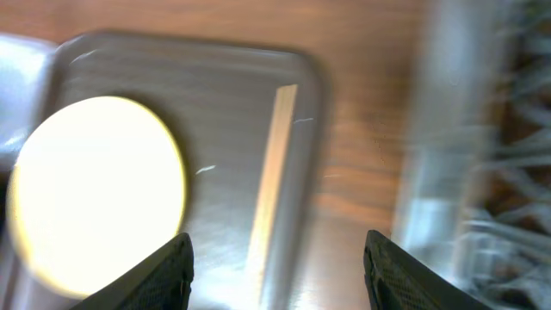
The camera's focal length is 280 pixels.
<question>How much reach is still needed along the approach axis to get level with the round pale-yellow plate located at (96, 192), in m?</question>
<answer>0.168 m from the fingertips.</answer>
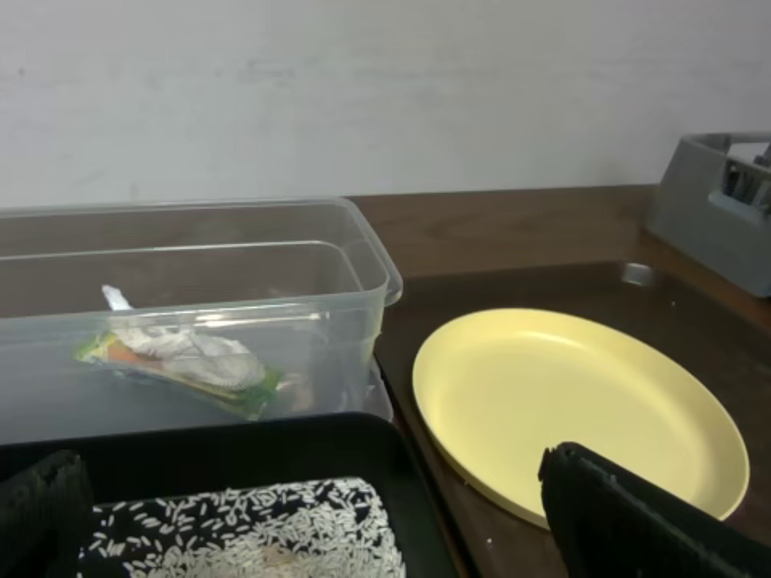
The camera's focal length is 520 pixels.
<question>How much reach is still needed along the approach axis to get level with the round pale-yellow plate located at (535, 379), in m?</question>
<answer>0.219 m from the fingertips.</answer>
